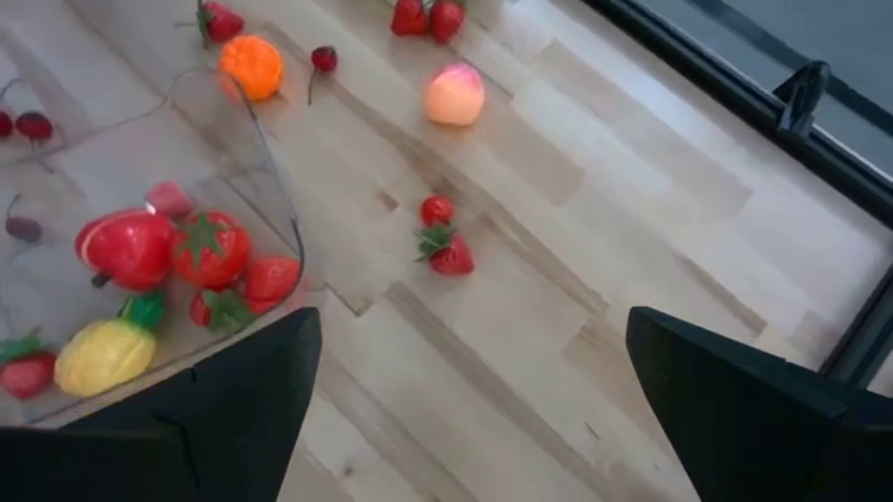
would the strawberry seen at (444, 250) be more than 60 mm across -> No.
How much distance separates the camera from the orange seen at (249, 60), in millimetres? Digits only. -> 372
Confirm or deny: the tomato seen at (209, 243) is wider than 40 mm. -> Yes.
I'm curious how wide the orange seen at (249, 60) is. (in millimetres) Digits only. -> 53
